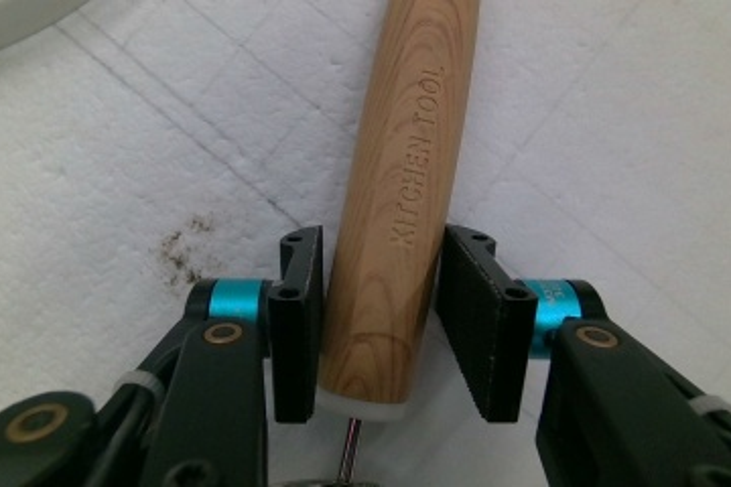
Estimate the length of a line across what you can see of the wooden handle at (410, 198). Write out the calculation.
Physical span: about 2.0 cm
Edge pixels: (348, 187), (447, 206)
Apparent span = sqrt((447 - 348)^2 + (206 - 187)^2) = 101 px
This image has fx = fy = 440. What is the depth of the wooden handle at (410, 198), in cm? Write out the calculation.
Depth = focal length * physical span / apparent span = 440 * 2.0 / 101 = 8.7 cm
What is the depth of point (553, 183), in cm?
11.2
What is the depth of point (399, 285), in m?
0.081
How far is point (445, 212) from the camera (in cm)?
8.7
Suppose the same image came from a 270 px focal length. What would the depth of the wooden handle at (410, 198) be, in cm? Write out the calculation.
Depth = focal length * physical span / apparent span = 270 * 2.0 / 101 = 5.3 cm
